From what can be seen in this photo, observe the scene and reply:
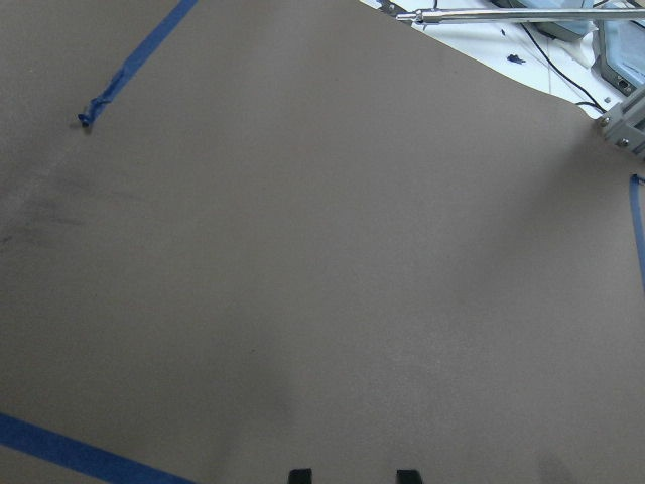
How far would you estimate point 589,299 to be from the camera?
0.326 meters

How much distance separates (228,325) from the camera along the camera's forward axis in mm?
231

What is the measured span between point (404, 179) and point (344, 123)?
0.192 ft

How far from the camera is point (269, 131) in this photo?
0.303 metres

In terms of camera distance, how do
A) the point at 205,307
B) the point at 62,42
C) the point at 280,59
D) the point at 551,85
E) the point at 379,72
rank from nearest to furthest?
1. the point at 205,307
2. the point at 62,42
3. the point at 280,59
4. the point at 379,72
5. the point at 551,85

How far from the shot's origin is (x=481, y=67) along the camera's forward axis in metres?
0.430

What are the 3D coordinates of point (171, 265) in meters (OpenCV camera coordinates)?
(-0.076, 0.010, 0.236)

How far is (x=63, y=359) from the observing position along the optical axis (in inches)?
7.83

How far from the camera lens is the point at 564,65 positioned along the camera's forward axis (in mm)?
718

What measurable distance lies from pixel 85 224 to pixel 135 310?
0.052 meters

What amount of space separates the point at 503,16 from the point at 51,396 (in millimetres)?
688

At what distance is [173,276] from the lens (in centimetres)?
23.3

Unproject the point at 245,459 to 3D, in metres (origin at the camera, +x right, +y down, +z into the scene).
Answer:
(-0.034, 0.093, 0.203)

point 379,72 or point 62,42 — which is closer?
point 62,42

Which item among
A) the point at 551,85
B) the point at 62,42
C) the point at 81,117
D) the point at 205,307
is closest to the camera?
the point at 205,307

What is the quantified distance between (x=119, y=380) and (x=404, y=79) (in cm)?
30.5

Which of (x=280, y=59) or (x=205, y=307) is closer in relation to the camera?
(x=205, y=307)

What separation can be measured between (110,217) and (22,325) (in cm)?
6.5

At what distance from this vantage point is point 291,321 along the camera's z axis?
0.796ft

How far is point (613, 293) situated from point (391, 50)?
0.256 metres

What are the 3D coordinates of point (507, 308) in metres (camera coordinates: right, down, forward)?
(0.117, 0.040, 0.297)

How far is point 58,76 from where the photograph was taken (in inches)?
10.60
